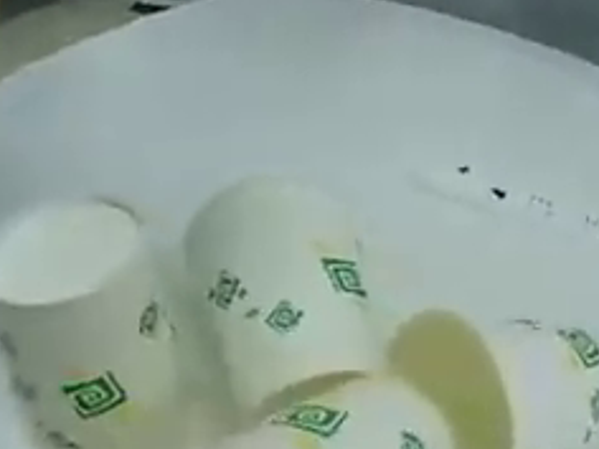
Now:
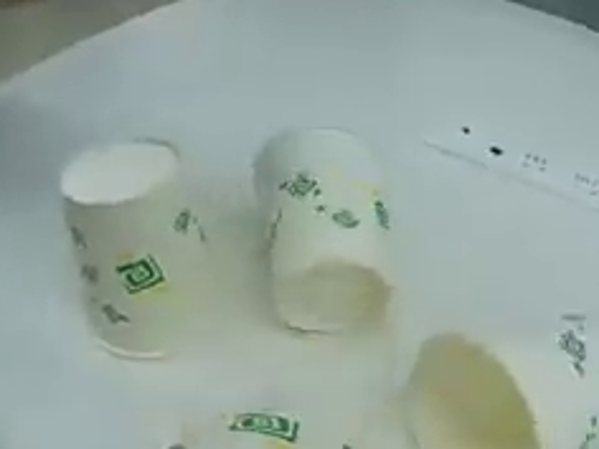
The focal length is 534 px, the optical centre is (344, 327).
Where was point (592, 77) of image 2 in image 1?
[570, 104]
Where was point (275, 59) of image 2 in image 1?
[233, 89]
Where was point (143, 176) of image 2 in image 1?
[85, 262]
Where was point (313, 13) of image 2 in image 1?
[271, 38]
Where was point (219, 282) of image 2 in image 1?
[186, 376]
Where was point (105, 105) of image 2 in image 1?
[44, 144]
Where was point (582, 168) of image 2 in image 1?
[580, 210]
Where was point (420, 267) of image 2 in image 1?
hidden
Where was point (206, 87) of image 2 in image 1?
[158, 122]
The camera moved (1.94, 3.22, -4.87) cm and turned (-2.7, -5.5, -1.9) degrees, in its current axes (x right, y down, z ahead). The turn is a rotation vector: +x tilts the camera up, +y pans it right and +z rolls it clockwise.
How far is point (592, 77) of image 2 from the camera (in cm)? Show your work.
Match in image 1: (570, 104)
Lens distortion: too large to triangulate
Estimated depth ≈ 55.7 cm
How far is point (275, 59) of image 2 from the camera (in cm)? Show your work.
Match in image 1: (233, 89)
Lens distortion: too large to triangulate
Estimated depth ≈ 48.5 cm
